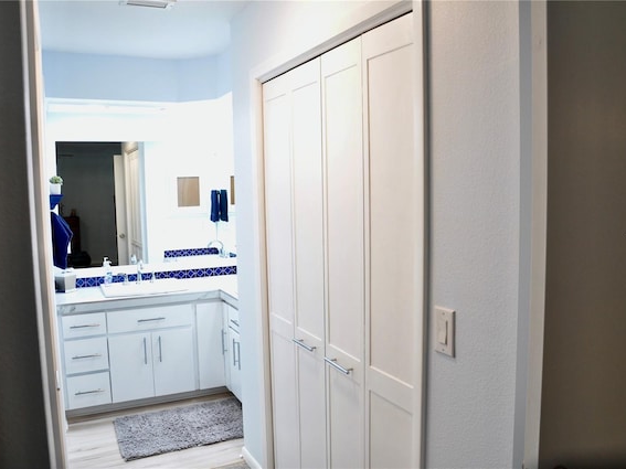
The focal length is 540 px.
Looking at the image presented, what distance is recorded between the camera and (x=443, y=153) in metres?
1.31

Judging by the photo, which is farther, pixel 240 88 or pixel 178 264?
pixel 178 264

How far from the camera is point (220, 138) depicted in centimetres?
444

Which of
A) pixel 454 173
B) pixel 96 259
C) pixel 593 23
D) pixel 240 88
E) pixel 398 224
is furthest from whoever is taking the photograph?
pixel 96 259

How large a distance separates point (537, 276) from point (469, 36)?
1.81ft

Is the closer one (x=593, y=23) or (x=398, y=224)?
(x=593, y=23)

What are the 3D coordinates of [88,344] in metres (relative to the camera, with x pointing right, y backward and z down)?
(-1.45, -3.51, 0.71)

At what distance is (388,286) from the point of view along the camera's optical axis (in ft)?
5.24

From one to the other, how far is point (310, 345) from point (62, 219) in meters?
2.39

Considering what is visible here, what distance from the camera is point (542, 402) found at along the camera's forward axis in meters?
1.04

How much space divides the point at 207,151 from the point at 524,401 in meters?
3.66

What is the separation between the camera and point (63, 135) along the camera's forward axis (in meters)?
3.88

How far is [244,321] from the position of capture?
9.32ft

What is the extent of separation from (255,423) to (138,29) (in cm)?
217

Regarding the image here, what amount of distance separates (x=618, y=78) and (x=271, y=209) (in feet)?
5.18

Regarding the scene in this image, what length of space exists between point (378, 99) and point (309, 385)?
1165 mm

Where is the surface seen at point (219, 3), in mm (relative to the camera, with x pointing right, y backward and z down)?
(-437, -2525, -1074)

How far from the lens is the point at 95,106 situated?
3.73m

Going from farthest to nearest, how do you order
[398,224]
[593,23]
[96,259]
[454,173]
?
[96,259]
[398,224]
[454,173]
[593,23]

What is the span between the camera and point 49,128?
3.85 metres

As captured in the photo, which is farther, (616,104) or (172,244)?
(172,244)

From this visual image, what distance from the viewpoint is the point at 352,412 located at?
184 cm

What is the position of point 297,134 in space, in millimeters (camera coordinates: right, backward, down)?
(-60, -2113, -392)
